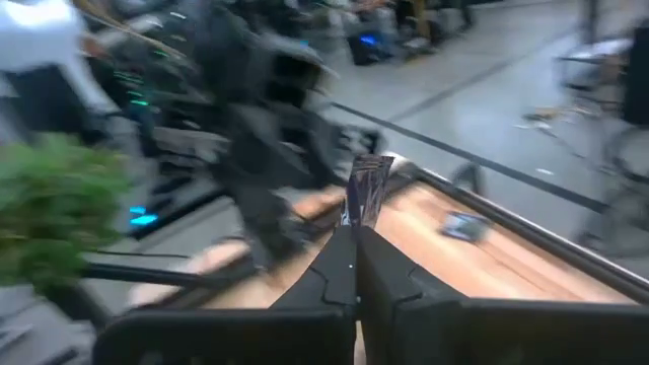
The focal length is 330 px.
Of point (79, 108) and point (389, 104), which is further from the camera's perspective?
point (79, 108)

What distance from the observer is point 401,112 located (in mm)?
3287

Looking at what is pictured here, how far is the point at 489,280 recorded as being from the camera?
508 millimetres

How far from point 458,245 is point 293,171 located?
0.46 meters

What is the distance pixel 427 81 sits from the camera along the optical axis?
3.74 meters

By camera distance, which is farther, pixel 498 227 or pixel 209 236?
pixel 209 236

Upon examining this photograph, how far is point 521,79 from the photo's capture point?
9.780 ft

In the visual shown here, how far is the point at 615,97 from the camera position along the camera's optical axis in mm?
2200

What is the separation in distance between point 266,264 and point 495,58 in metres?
3.93

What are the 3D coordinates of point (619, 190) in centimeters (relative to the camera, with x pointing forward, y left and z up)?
(115.6, -105.8, -1.9)

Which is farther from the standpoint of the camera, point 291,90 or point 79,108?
point 79,108

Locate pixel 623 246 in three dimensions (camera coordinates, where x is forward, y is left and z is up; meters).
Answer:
(1.130, -1.047, -0.216)

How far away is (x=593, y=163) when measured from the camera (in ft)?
6.00

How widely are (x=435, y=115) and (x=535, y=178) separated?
126.5cm

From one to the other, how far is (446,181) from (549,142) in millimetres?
1869

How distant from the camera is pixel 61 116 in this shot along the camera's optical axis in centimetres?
393.3

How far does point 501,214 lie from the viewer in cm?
59.4
